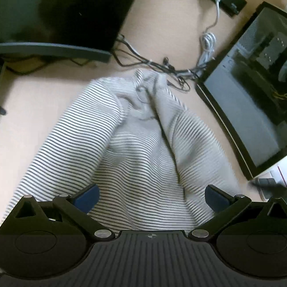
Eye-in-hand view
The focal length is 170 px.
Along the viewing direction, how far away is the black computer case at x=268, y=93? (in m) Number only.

0.326

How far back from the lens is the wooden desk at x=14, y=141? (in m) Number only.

0.184

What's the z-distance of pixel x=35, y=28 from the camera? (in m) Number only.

0.146

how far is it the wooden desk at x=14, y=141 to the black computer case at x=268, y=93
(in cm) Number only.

54.4

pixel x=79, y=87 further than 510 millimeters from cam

no

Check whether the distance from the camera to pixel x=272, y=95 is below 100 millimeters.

no

